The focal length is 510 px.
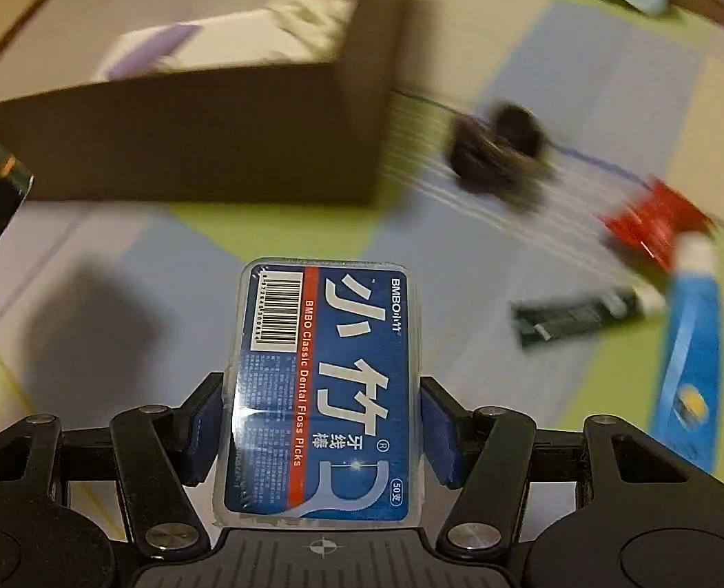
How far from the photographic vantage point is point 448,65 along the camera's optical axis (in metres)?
0.36

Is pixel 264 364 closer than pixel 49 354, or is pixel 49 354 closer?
pixel 264 364

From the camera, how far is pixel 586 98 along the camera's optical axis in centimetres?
32.8

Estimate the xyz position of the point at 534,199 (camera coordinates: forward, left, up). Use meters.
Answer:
(0.299, -0.106, 0.056)

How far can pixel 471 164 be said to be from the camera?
0.29 metres

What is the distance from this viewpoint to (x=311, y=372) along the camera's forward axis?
12.6cm

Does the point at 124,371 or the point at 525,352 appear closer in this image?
the point at 525,352

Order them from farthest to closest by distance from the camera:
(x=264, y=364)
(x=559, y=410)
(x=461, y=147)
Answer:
(x=461, y=147), (x=559, y=410), (x=264, y=364)

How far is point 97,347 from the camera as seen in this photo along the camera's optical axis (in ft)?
1.00

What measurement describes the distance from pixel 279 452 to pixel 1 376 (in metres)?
0.31

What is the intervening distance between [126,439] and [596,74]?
387 millimetres

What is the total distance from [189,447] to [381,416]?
4.7 centimetres

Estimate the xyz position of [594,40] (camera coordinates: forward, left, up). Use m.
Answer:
(0.352, -0.194, 0.201)

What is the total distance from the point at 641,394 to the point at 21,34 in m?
0.56

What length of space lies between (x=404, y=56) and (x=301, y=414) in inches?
13.44

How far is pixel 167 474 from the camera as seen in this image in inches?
2.85

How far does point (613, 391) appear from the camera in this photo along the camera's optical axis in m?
0.24

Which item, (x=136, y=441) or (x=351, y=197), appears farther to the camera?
(x=351, y=197)

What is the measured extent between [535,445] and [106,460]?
0.08m

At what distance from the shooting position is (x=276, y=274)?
5.49 inches

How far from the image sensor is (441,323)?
0.27m

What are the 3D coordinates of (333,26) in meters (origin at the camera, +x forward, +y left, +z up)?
(0.378, 0.020, 0.216)

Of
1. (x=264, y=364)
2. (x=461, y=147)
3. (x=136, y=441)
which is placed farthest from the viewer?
(x=461, y=147)
